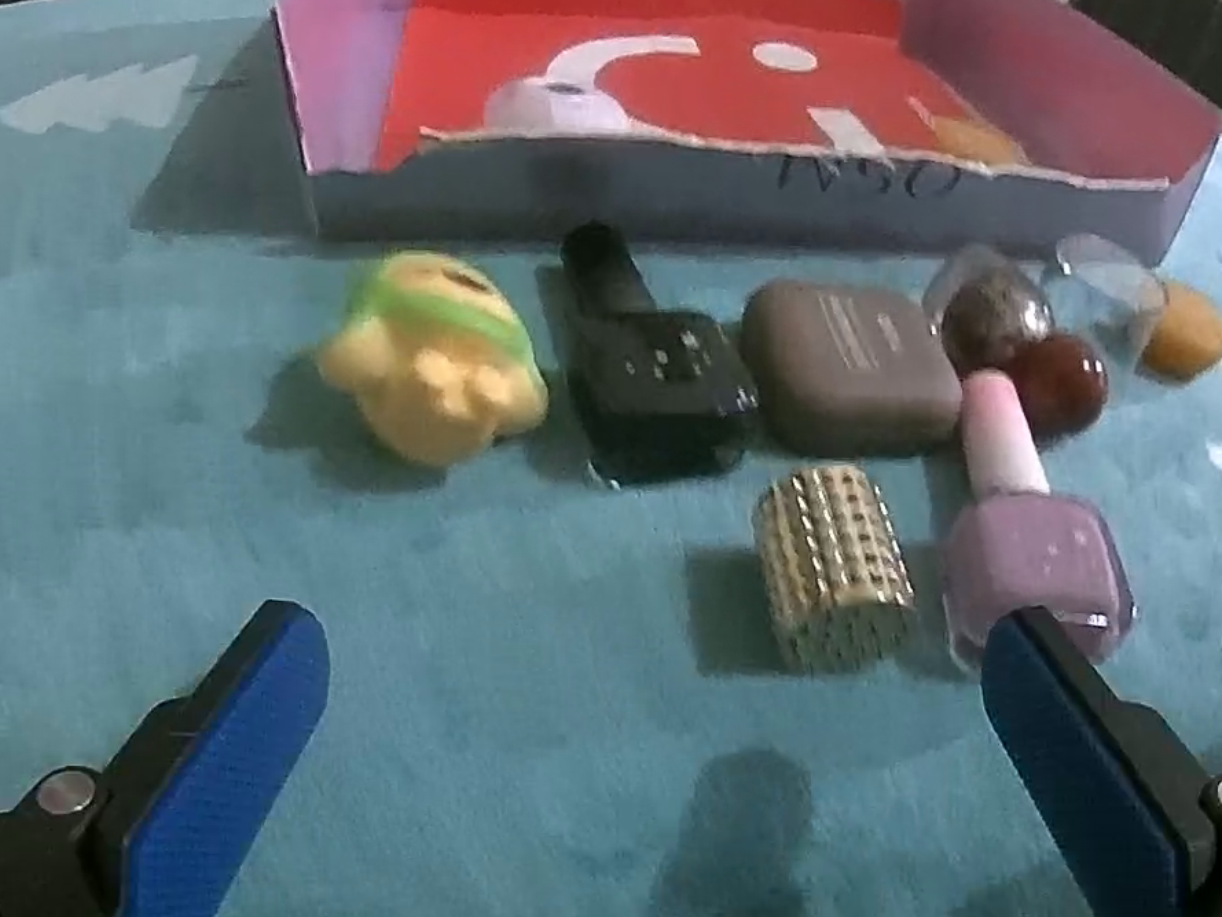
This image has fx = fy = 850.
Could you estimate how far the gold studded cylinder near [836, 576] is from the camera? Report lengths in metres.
0.136 m.
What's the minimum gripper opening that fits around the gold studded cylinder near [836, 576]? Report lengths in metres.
0.025 m.
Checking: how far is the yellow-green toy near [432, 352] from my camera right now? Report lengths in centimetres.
15.4 cm.
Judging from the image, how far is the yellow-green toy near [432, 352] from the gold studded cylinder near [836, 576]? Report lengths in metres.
0.082 m.
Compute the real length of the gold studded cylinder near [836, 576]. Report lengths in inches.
1.5 in.
